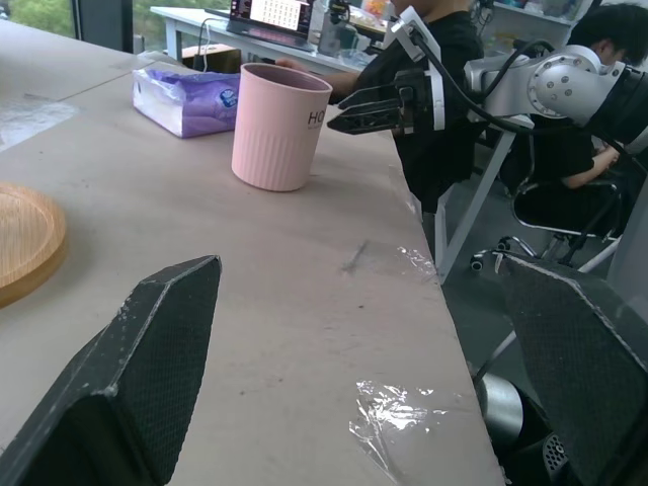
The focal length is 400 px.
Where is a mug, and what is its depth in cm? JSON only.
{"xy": [278, 128], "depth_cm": 32.9}
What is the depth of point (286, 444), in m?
0.172
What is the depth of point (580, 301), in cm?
7.1
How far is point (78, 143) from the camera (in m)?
0.350
